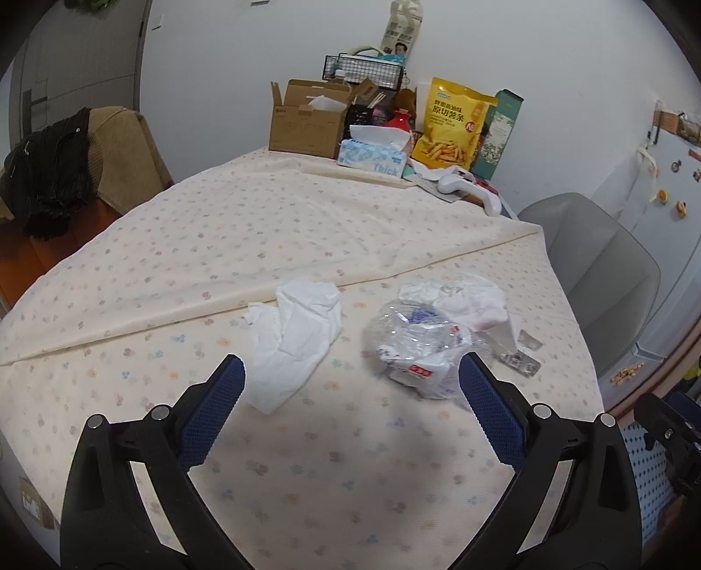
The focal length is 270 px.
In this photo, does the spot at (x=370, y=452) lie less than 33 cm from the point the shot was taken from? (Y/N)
Y
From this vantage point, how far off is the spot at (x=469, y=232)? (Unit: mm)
~404 mm
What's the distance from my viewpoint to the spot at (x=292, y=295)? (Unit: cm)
~20.9 cm
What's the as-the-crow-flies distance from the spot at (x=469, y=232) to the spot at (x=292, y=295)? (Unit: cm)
~32.1 cm
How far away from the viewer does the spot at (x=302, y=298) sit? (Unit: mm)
~210 mm
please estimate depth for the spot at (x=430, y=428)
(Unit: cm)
~17.1 cm
